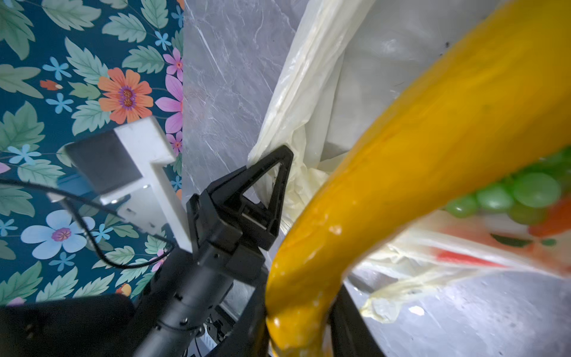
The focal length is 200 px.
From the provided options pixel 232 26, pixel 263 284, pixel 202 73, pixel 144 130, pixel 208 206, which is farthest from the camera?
pixel 202 73

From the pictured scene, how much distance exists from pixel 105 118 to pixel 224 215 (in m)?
0.43

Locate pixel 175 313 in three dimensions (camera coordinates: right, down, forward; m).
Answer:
(-0.092, 0.099, 0.150)

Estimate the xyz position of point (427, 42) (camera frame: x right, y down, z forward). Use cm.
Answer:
(11.7, -11.0, 18.1)

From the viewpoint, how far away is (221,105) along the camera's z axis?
1.160 feet

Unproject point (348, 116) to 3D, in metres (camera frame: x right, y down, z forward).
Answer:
(0.057, -0.059, 0.227)

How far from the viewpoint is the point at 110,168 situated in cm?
11.8

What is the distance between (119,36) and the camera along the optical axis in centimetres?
38.9

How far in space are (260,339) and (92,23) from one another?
55.1 cm

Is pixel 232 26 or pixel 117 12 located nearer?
pixel 232 26

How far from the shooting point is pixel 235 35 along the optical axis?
31.8 centimetres

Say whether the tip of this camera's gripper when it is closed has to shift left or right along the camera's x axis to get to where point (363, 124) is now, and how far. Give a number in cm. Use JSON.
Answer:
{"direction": "right", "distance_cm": 7.3}

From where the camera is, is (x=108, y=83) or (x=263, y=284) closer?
(x=263, y=284)

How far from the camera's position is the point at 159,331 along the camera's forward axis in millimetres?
146

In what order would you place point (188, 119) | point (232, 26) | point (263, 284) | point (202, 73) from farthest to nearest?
1. point (188, 119)
2. point (202, 73)
3. point (232, 26)
4. point (263, 284)

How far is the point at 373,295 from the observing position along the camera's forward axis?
21.9 centimetres

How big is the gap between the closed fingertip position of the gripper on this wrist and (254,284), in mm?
69

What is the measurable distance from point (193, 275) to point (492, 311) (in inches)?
9.89

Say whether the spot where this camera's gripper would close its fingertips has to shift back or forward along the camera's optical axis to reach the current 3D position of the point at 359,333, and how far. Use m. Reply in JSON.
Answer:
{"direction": "back", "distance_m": 0.030}

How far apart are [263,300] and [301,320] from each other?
16 millimetres

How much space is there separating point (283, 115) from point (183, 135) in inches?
14.79

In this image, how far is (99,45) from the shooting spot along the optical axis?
37.1 cm

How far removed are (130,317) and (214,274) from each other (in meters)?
0.06

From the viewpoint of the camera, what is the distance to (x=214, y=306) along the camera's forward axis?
0.17 metres

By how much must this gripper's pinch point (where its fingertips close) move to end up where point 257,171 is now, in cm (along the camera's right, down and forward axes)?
(-3.4, -5.1, 8.0)

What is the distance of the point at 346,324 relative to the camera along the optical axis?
0.228 feet
